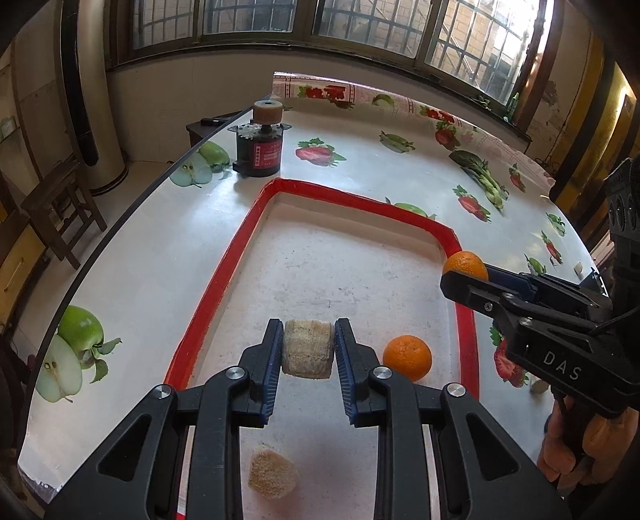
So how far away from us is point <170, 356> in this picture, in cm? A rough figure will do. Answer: 15cm
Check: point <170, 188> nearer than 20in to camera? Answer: yep
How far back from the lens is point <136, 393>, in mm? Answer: 125mm
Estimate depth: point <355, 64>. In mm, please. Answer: 900mm
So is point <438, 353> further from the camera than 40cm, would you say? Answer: nope
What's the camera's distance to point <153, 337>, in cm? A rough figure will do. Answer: 15cm
